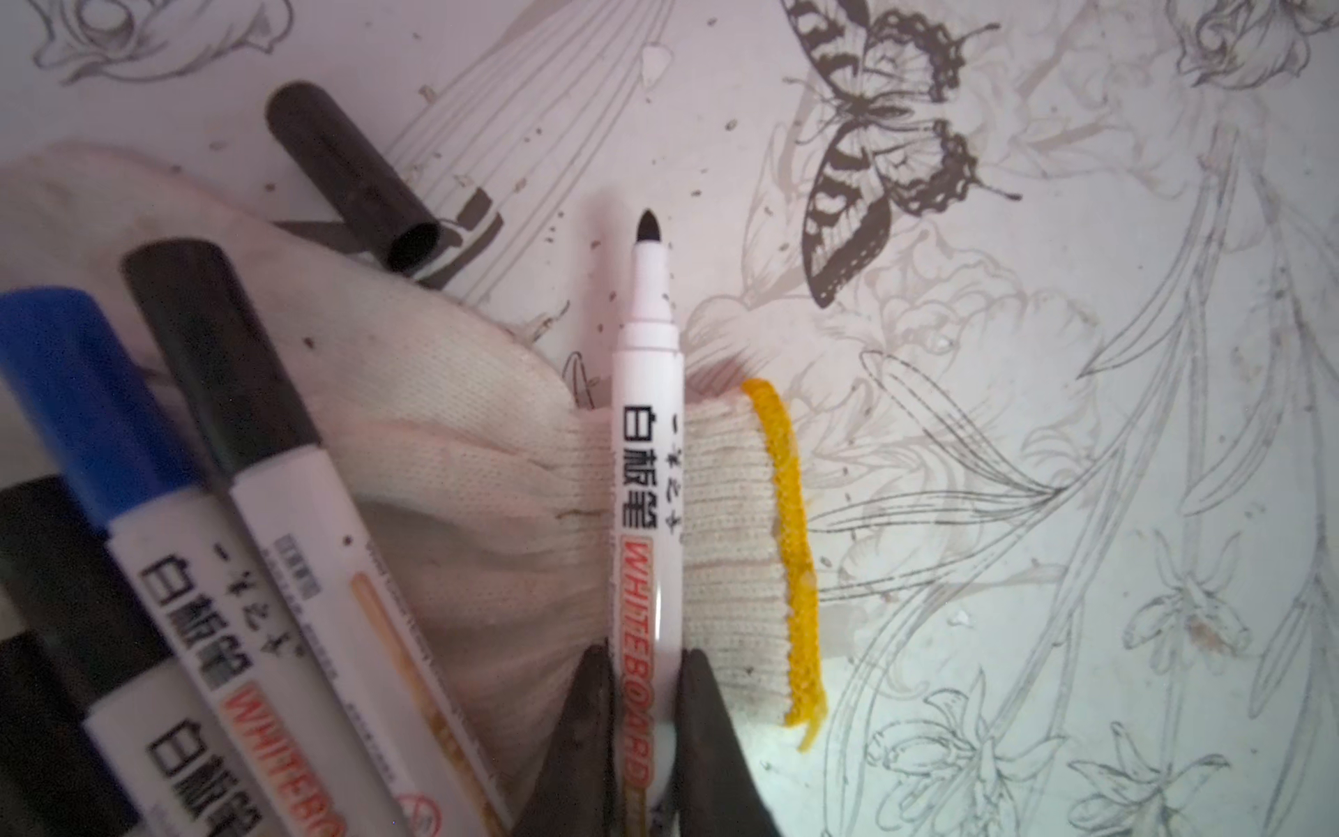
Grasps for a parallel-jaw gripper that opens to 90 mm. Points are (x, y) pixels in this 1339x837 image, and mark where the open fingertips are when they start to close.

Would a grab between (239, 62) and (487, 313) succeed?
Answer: Yes

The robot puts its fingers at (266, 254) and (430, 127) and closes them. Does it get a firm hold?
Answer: No

